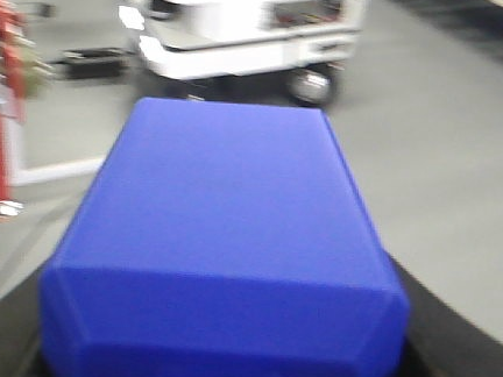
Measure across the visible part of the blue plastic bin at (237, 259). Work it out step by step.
Actual size ~ 4.8 cm
Opposite edges: (49, 259), (389, 259)
Size in the image = 389 - 49 = 340 px
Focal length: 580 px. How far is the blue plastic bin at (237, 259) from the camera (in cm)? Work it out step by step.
Depth = focal length * actual size / size in the image = 580 * 4.8 / 340 = 8.2 cm
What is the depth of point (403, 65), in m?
2.534
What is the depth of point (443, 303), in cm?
10.2
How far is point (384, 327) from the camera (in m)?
0.075
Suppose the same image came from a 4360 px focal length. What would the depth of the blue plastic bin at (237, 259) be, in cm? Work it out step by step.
Depth = focal length * actual size / size in the image = 4360 * 4.8 / 340 = 61.6 cm
